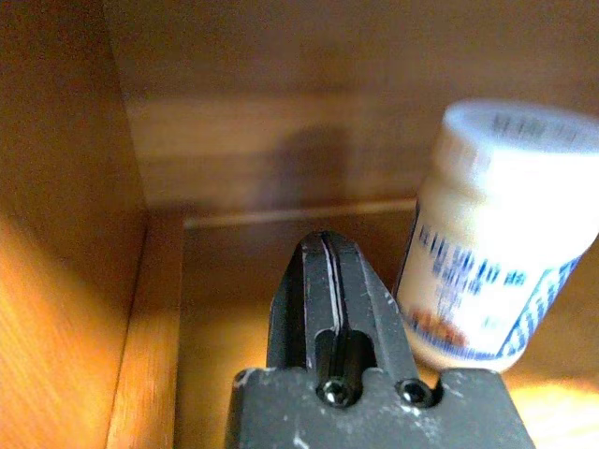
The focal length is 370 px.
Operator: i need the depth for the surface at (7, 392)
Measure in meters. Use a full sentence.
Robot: In this image, the depth of the surface at (7, 392) is roughly 0.077 meters.
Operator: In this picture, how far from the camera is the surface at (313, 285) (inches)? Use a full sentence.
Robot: The camera sees the surface at (313, 285) at a depth of 3.1 inches.
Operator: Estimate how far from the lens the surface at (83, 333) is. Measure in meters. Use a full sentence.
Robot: The surface at (83, 333) appears at a camera distance of 0.117 meters.
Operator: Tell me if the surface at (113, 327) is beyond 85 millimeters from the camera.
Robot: Yes.
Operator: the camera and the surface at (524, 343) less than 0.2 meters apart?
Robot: Yes.
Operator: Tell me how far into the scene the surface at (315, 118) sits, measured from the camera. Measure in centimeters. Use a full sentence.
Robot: Measured from the camera, the surface at (315, 118) is 24.1 centimeters away.
